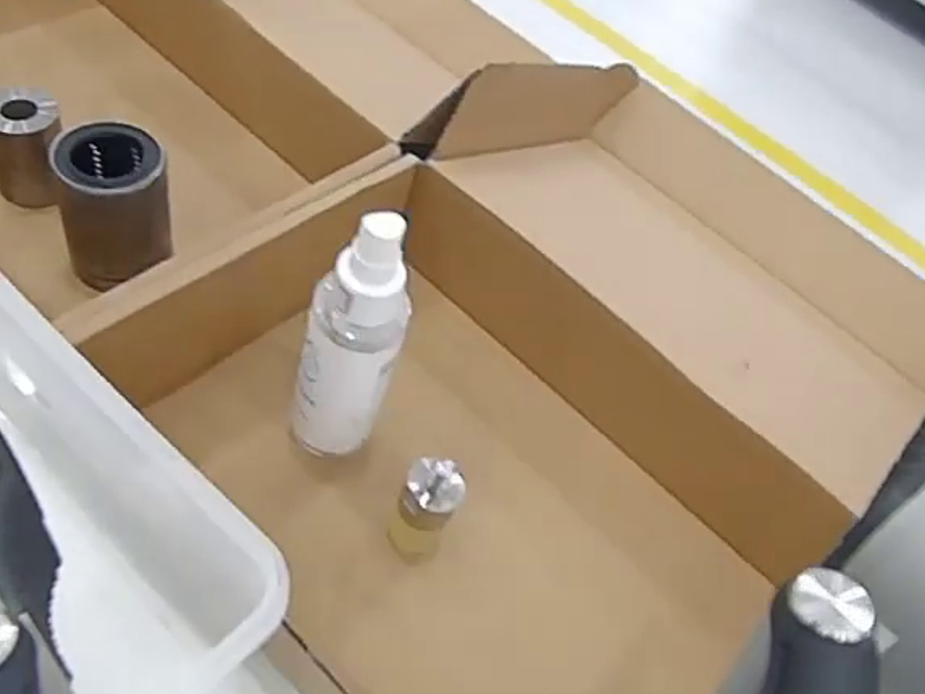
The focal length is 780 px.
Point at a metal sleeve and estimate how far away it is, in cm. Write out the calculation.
Pixel: (20, 146)
Opposite edges: (20, 89), (20, 207)
Size in the image = 207 - 89 = 118 px
Physical size ≈ 6.0 cm
Depth = focal length × physical size / size in the image = 780 × 6.0 / 118 = 39.7 cm
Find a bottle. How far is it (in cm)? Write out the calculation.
Pixel: (351, 349)
Opposite edges: (307, 322), (403, 343)
Size in the image = √((403 - 307)² + (343 - 322)²) = 98 px
Physical size ≈ 3.9 cm
Depth = focal length × physical size / size in the image = 780 × 3.9 / 98 = 31.0 cm
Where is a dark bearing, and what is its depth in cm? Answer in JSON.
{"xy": [110, 202], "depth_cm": 34.7}
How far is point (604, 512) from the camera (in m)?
0.390
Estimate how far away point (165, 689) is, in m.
0.298
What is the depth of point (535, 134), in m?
0.484
